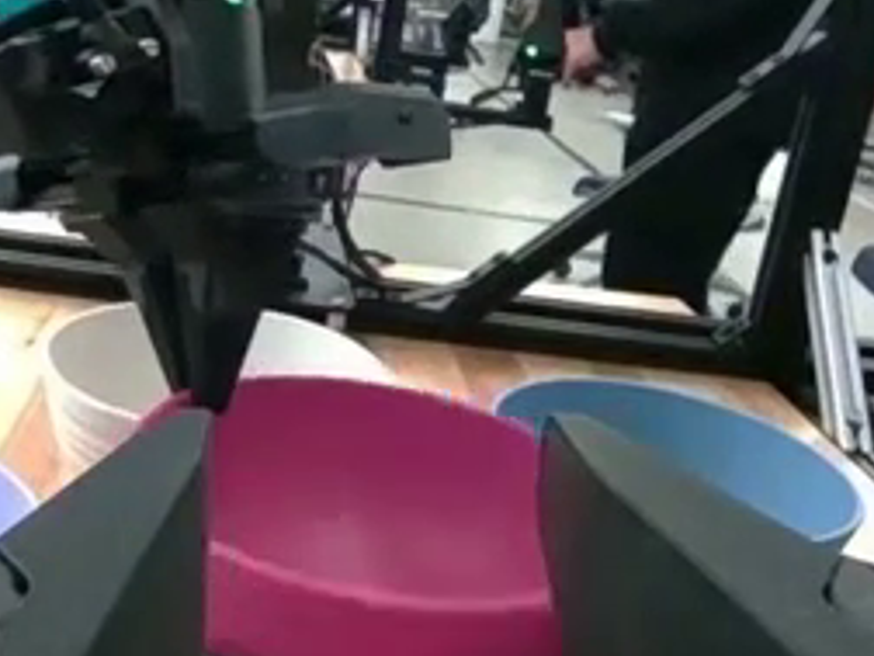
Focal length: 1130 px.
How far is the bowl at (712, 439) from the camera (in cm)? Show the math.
Real span: about 14.7 cm
Edges: (546, 382), (861, 510)
Span in pixels = sqrt((861 - 546)^2 + (510 - 382)^2) = 340 px
Distance from the camera = focal length * real span / span in pixels = 1130 * 14.7 / 340 = 48.9 cm
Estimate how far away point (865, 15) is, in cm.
71.6
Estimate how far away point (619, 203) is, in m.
0.78
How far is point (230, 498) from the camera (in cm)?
39.2
